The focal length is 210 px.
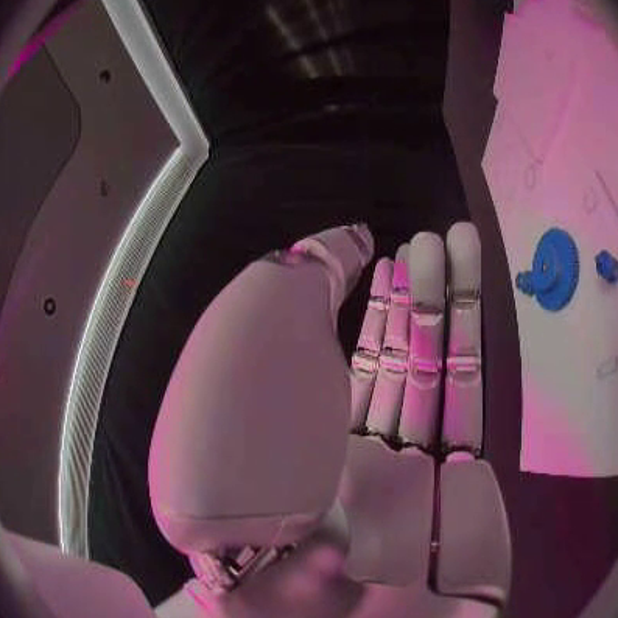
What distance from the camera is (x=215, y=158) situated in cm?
131.3

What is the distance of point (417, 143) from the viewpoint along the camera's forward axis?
30.25 inches

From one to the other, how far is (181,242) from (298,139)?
2.770 ft

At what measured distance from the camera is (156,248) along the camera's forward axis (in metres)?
1.24

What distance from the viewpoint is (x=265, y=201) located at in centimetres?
96.3

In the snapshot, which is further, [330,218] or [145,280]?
[145,280]

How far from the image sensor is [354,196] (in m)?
0.80

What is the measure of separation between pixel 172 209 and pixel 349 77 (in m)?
1.34

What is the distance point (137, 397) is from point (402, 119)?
1.81 metres

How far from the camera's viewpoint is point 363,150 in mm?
863

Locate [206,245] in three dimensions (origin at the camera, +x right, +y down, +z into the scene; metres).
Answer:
(-0.546, -0.269, 1.021)

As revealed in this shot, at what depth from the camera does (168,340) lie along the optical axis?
92.5 cm

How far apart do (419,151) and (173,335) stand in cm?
135.4

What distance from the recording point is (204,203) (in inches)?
45.78

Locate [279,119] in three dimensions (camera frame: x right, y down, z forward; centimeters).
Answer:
(-20.2, -97.3, 113.2)

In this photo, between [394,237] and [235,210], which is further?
[235,210]

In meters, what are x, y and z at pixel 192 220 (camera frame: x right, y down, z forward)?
(-0.732, -0.441, 1.155)

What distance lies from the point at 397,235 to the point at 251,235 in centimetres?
62.6

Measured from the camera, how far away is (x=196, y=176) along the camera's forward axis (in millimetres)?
1327

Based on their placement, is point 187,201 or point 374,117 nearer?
point 374,117

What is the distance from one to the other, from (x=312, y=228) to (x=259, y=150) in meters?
0.70
